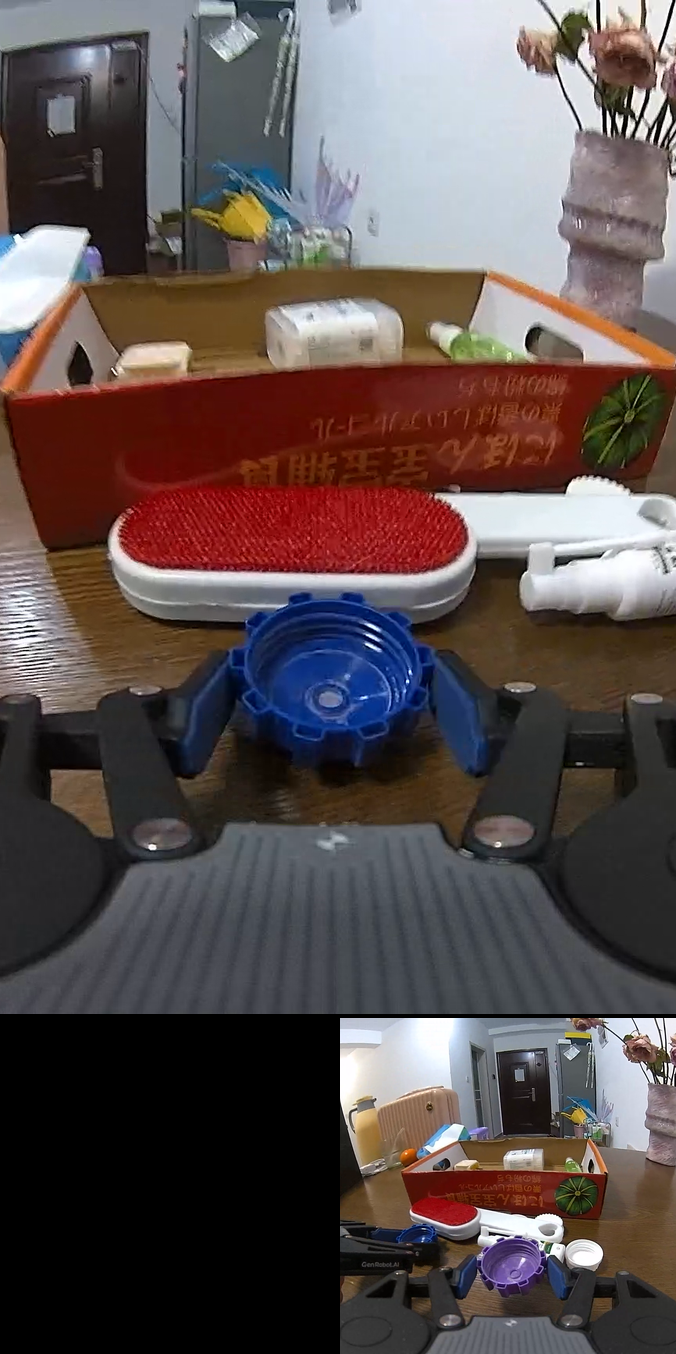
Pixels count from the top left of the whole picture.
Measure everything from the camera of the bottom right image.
Operator: Work out how much farther the point at 404,1065 lies from the camera than the thermos at 365,1127 does. (Unit: centimeters)
Robot: 187.5 cm
Operator: Measure how far the thermos at 365,1127 and the white cap at 584,1255 are from each other. (Unit: centimeters)
Robot: 89.3 cm
Operator: I want to know how far the point at 448,1073 is from the purple ridged cap at 511,1264. (Unit: centimeters)
Robot: 303.4 cm
